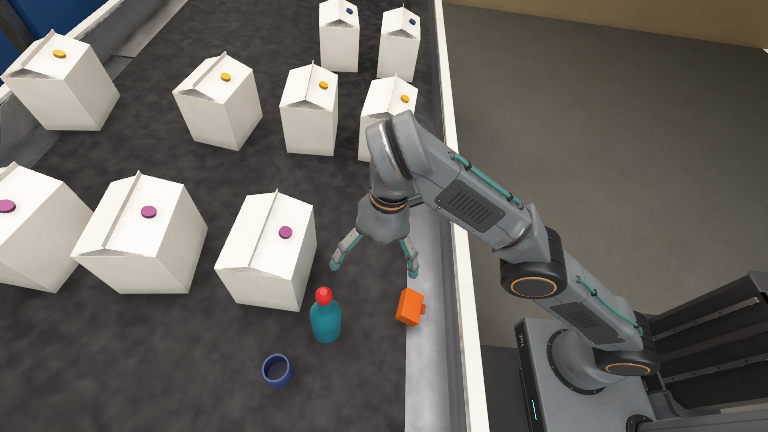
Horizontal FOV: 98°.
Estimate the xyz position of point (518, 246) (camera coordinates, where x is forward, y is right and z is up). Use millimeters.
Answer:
(480, 192, -44)

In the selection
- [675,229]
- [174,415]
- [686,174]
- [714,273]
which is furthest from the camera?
[686,174]

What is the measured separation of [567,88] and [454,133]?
288.6 cm

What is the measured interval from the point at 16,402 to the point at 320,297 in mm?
734

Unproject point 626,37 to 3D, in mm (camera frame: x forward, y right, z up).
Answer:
(4331, 3129, 2304)

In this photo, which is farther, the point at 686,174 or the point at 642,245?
the point at 686,174

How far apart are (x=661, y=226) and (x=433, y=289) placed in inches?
92.92

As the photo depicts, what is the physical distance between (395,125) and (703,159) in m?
3.866

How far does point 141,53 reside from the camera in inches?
61.58

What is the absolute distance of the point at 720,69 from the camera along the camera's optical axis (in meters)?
4.084

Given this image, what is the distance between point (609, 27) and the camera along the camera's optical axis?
4458mm

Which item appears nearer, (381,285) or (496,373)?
(381,285)

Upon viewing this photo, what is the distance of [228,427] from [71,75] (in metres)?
1.228

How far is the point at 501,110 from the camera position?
10.143ft

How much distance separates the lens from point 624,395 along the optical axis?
850mm

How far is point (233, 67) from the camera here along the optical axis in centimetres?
119.3

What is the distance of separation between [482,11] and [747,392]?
4.749 meters

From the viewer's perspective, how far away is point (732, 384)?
2.229 ft

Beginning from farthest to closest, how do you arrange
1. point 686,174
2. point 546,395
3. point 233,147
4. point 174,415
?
point 686,174
point 233,147
point 546,395
point 174,415

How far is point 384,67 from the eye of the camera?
1.611 m

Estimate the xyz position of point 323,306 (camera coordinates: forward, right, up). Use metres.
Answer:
(0.736, -0.133, -0.199)

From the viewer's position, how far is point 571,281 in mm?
542

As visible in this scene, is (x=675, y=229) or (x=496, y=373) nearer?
(x=496, y=373)
